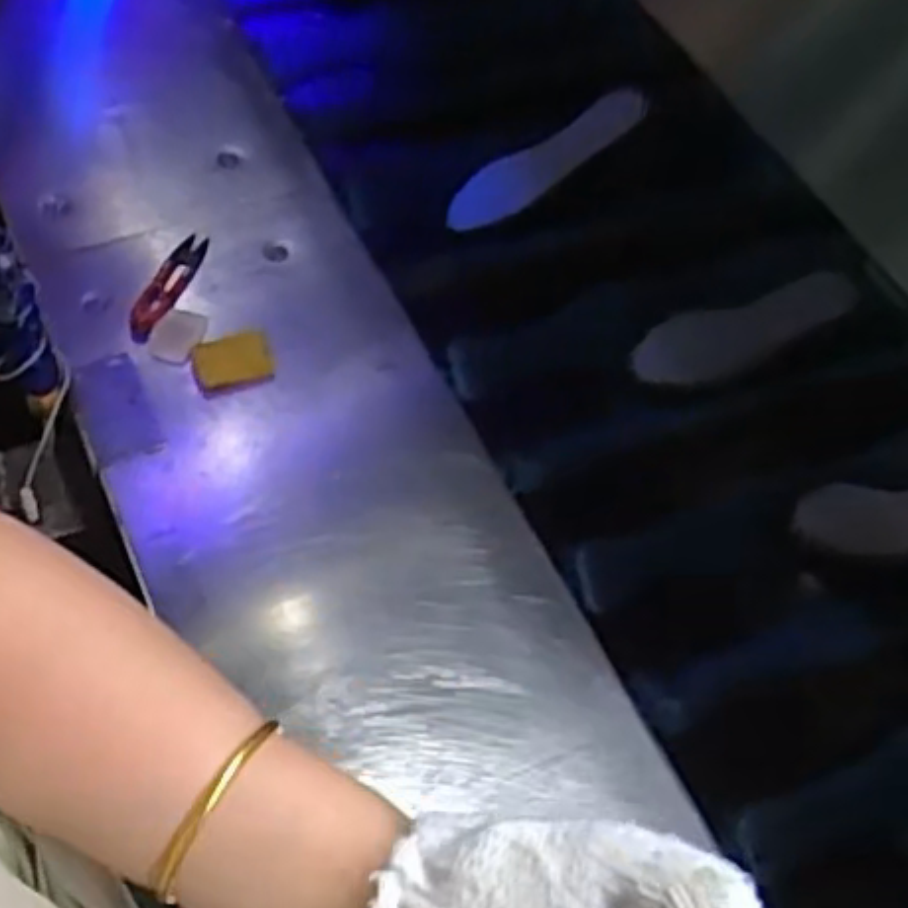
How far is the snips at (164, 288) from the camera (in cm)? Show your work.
Edges: (206, 236), (132, 340)
True size ≈ 9.1 cm
Apparent size = sqrt((206 - 132)^2 + (340 - 236)^2) = 128 px
Focal length ≈ 1150 px
Distance from the camera = focal length * true size / apparent size = 1150 * 9.1 / 128 = 81.8 cm
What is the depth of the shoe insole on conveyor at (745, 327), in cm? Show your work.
Edges: (631, 369), (858, 301)
True size ≈ 17.3 cm
Apparent size = sqrt((858 - 631)^2 + (369 - 301)^2) = 237 px
Distance from the camera = focal length * true size / apparent size = 1150 * 17.3 / 237 = 83.9 cm
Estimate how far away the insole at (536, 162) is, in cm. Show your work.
Edges: (446, 223), (648, 105)
True size ≈ 18.7 cm
Apparent size = sqrt((648 - 446)^2 + (223 - 105)^2) = 234 px
Distance from the camera = focal length * true size / apparent size = 1150 * 18.7 / 234 = 91.9 cm
